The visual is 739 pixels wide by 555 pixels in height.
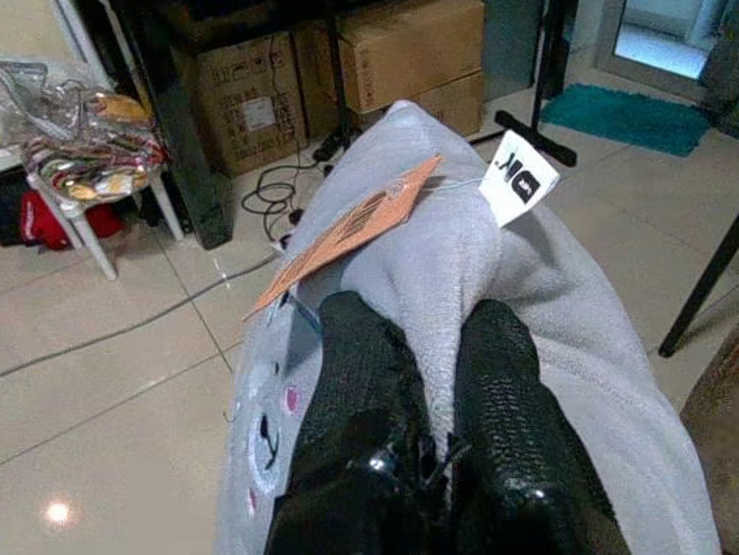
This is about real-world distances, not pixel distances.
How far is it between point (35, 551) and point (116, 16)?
0.976 m

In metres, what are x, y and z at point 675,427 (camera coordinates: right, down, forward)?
(0.072, 0.035, 0.123)

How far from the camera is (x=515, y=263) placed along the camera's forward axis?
99 mm

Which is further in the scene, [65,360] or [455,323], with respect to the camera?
[65,360]

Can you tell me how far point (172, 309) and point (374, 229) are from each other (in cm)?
124.3

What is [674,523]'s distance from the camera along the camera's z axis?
0.109m

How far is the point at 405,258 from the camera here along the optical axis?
8.7 cm

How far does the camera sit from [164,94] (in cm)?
113.9

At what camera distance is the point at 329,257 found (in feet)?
0.407

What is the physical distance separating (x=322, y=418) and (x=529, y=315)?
0.062 m

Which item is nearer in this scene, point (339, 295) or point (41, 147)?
point (339, 295)

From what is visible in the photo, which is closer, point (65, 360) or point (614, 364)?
point (614, 364)

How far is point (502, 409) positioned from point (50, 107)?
131.0 cm

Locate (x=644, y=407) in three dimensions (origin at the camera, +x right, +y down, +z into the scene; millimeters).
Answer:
(64, 30, 121)

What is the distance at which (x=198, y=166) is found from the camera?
1.267 meters

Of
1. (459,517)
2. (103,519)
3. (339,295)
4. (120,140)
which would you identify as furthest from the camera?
(120,140)

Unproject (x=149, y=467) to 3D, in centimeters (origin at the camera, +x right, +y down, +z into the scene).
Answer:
(-40.4, 34.9, 98.9)

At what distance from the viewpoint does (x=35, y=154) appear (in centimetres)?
115.2

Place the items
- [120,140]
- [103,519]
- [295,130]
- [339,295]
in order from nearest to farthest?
[339,295] < [103,519] < [120,140] < [295,130]

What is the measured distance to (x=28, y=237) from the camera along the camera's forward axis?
139.8cm

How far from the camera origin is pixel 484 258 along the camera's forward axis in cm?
8.3

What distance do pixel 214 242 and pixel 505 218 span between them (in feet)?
4.496

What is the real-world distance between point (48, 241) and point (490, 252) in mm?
1598
